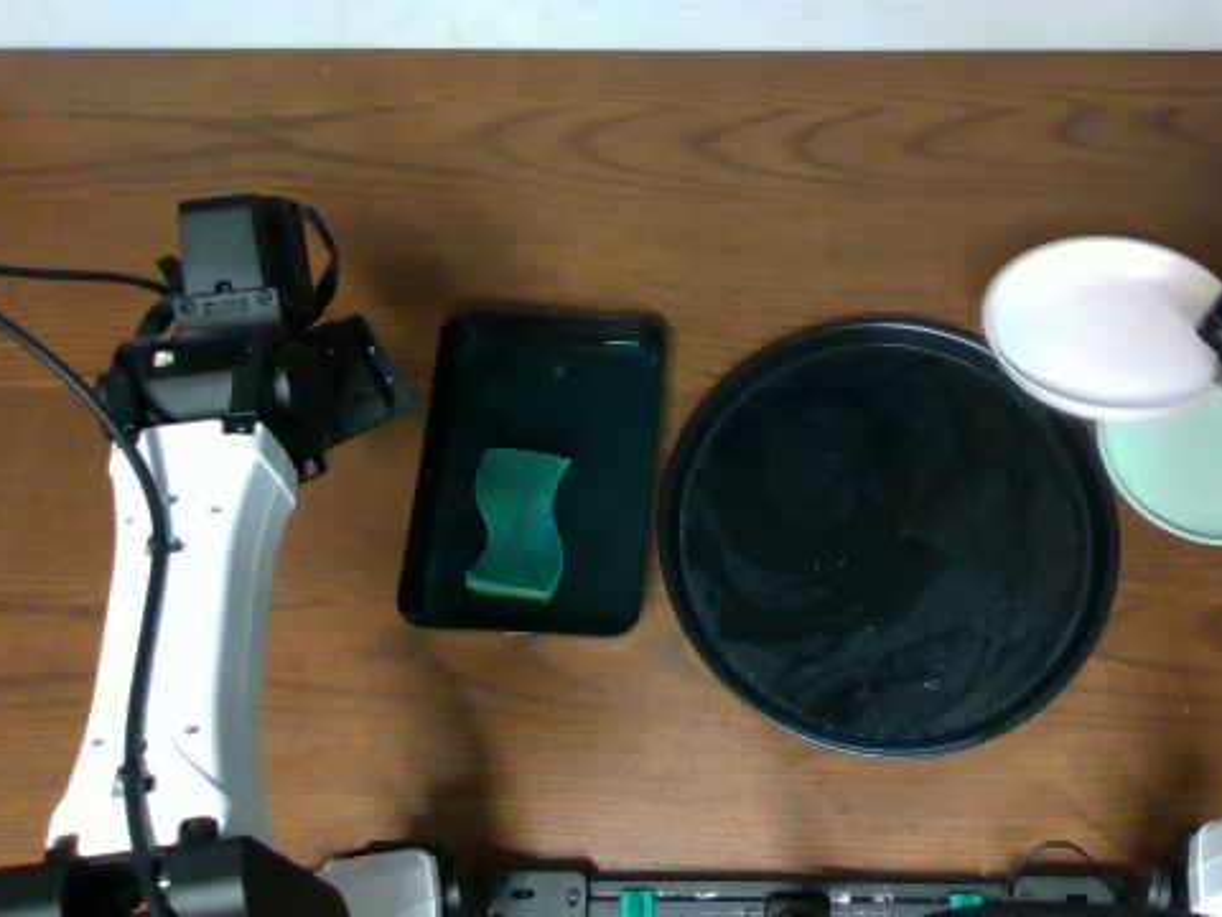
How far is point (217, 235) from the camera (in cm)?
56.0
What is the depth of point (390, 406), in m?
0.719
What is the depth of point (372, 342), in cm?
72.2
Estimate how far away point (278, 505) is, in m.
0.509
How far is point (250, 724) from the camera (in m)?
0.459
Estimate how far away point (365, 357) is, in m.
0.715
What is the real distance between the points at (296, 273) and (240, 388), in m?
0.115
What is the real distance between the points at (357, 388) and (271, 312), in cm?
13.5
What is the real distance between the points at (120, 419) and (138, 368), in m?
0.027
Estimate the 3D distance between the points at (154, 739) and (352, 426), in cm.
30.2
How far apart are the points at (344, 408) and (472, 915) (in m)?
0.326
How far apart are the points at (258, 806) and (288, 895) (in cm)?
3.9
